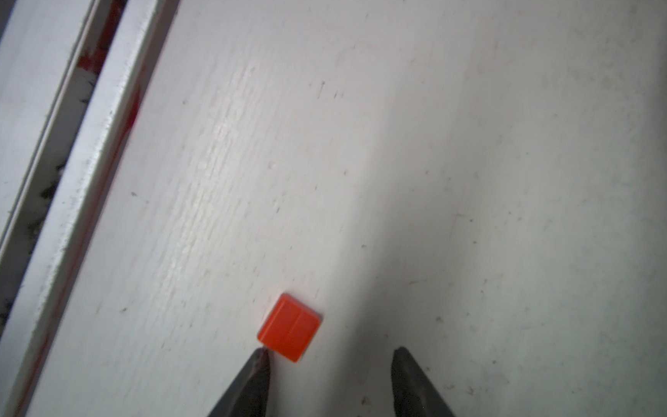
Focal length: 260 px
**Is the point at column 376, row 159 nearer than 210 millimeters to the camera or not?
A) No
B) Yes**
B)

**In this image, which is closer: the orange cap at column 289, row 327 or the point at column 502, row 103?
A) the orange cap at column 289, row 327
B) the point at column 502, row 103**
A)

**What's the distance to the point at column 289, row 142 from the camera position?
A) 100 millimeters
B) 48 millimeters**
A)

